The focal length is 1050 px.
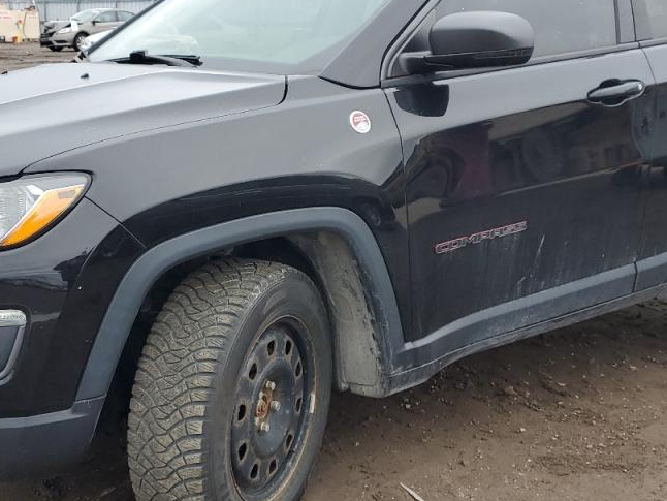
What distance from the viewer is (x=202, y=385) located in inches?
106

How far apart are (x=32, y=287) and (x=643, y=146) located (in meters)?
2.37

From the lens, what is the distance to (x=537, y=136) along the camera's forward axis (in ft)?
11.4

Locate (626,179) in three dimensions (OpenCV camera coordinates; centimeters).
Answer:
(105, -25, 382)

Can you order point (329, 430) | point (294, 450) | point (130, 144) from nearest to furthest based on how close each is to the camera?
point (130, 144) → point (294, 450) → point (329, 430)

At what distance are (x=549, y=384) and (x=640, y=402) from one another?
368 millimetres

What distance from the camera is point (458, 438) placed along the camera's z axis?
3.85 meters

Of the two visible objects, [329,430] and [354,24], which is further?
[329,430]

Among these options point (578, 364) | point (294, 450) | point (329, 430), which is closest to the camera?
point (294, 450)

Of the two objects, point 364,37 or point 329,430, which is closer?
point 364,37

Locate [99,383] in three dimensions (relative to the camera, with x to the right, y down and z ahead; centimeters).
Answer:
(-59, 34, 262)

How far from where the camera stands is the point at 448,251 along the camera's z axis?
10.8 feet

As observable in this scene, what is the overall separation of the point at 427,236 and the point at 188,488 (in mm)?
1058

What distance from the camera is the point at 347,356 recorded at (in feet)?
10.8

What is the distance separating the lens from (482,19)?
3.07 m

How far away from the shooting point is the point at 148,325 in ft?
9.52

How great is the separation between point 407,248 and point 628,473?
1222mm

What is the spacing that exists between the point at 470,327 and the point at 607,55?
114 centimetres

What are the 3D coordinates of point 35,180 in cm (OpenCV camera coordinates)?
(-72, -17, 250)

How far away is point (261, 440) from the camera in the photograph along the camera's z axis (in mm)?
2984

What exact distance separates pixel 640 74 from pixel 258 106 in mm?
1658

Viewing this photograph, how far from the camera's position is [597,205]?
3.74 metres
